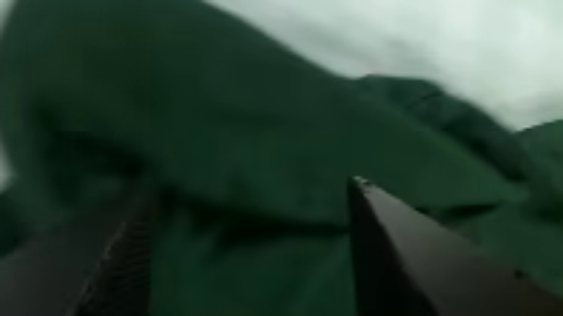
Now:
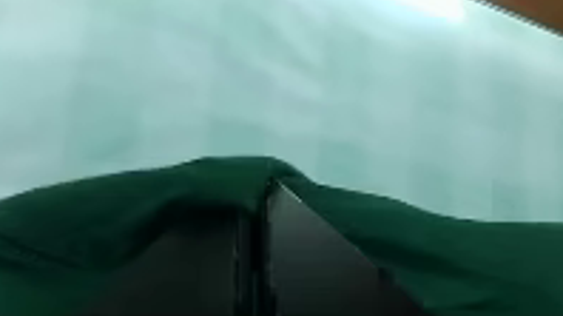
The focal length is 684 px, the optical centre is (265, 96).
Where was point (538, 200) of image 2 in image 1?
out of view
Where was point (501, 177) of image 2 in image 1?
[557, 73]
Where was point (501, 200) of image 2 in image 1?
[554, 95]
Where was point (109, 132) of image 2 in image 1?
out of view
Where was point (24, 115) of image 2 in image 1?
out of view
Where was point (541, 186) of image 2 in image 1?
out of view
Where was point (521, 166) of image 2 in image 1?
out of view
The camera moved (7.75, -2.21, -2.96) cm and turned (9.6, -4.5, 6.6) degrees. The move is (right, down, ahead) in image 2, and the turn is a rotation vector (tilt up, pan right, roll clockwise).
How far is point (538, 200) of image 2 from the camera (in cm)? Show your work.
Same point in image 1: out of view, so can't triangulate
Depth ≈ 52.4 cm
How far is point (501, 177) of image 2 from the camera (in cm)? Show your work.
Same point in image 1: (557, 73)
Lens distortion: small
Without the rotation = (557, 73) rotated by (-9.6, 4.5, -6.6) degrees = (626, 151)
Parallax in x = 626 - 501 = 125 px
Pixels from centre = 626 - 265 = 361 px
Depth = (focal length * move right - pixels from centre * move ahead) / parallax = (684 * 7.75 - 361 * (-2.96)) / 125 = (5301 - (-1068.56)) / 125 = 6369.56 / 125 = 51.0 cm
